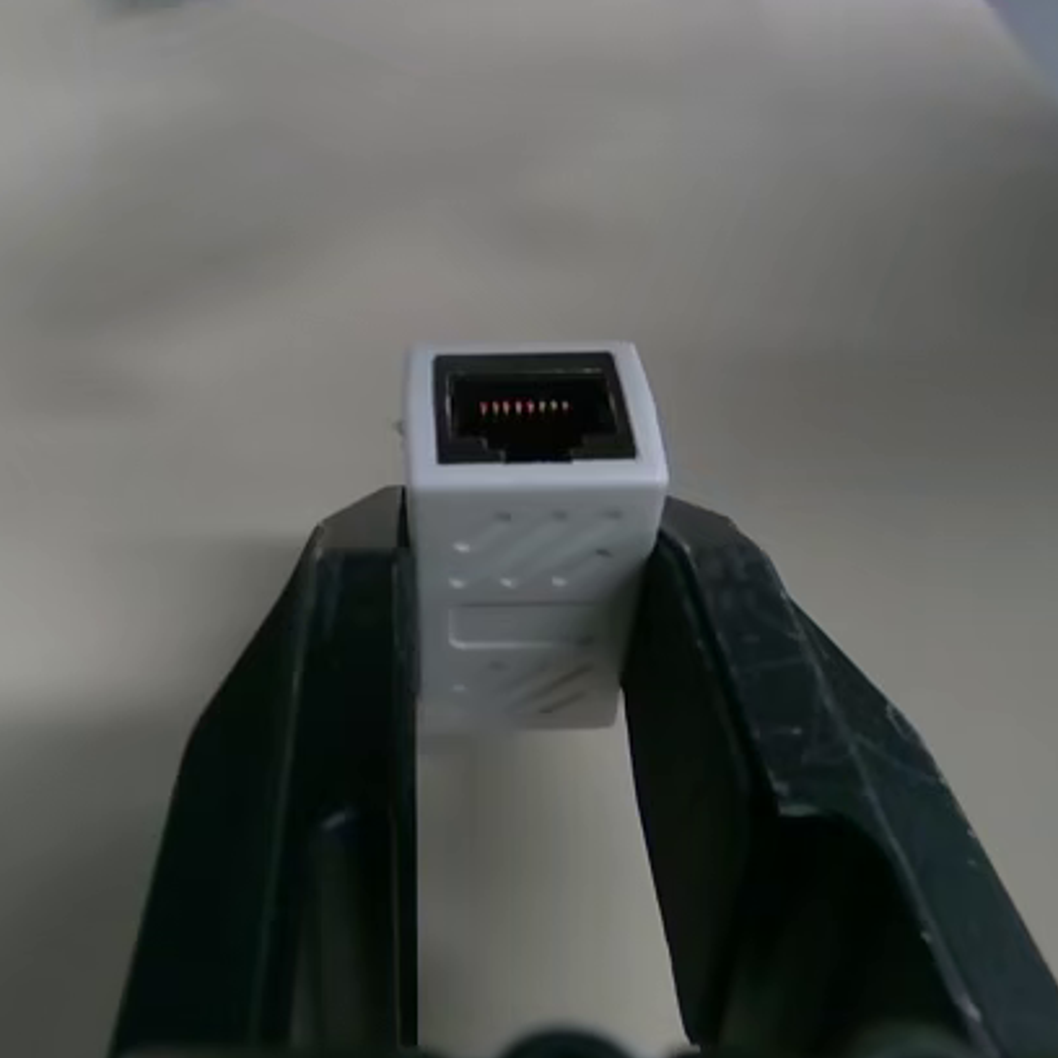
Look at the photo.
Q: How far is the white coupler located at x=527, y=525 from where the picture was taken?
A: 8.2 centimeters
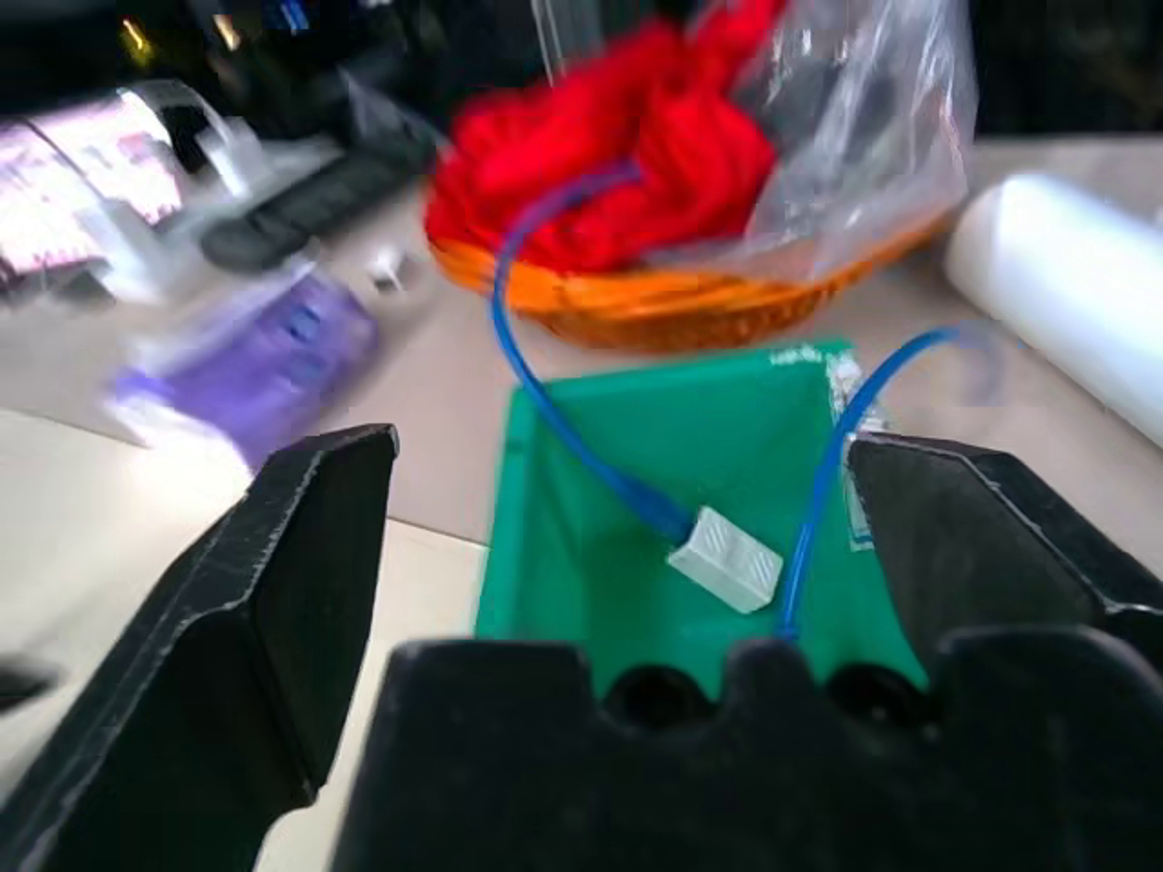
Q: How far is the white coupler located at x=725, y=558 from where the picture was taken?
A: 23.4 centimeters
